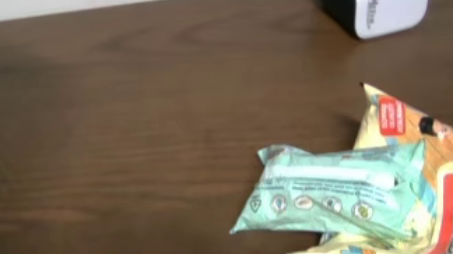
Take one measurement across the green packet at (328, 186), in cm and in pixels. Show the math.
True size ~ 9.9 cm
Endpoints: (259, 182), (420, 192)
Apparent size = sqrt((420 - 259)**2 + (192 - 182)**2) = 161 px
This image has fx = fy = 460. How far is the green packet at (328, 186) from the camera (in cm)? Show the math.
Distance from the camera = focal length * true size / apparent size = 460 * 9.9 / 161 = 28.3 cm
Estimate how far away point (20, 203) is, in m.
0.37
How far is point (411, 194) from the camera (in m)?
0.27
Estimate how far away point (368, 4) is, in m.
0.46
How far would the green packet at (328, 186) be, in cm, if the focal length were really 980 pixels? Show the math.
Distance from the camera = focal length * true size / apparent size = 980 * 9.9 / 161 = 60.3 cm
